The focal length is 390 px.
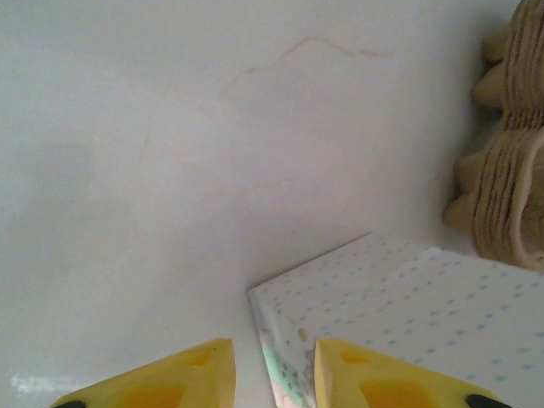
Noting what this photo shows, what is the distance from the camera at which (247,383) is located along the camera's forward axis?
0.261 m

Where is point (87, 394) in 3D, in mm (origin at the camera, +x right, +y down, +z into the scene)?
(-31, 32, 65)

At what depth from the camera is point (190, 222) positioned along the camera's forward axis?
0.233m

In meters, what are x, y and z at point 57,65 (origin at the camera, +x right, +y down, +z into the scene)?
(-0.106, -0.069, 0.194)

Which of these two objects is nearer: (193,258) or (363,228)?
(193,258)

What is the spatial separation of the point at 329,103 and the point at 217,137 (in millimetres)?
85

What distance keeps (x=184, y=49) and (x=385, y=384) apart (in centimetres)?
20.6

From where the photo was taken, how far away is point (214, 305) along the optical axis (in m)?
0.245

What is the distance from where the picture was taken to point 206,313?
0.796ft

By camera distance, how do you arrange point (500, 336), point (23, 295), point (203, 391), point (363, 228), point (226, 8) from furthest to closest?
point (363, 228) > point (226, 8) > point (23, 295) > point (500, 336) > point (203, 391)

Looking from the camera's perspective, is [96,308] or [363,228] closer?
[96,308]

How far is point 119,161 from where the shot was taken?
0.211 m

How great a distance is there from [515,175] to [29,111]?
295mm

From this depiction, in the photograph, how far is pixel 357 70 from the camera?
0.280 m

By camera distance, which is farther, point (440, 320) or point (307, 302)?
point (307, 302)

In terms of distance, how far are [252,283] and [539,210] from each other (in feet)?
0.812

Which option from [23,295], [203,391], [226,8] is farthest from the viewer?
[226,8]

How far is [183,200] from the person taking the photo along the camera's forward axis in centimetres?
23.0

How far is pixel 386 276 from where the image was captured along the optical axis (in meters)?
0.225

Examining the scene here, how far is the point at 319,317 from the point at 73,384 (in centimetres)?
13.9

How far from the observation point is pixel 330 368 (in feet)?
0.243

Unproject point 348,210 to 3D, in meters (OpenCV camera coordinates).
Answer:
(0.056, 0.005, 0.288)

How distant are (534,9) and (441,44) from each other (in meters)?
0.063
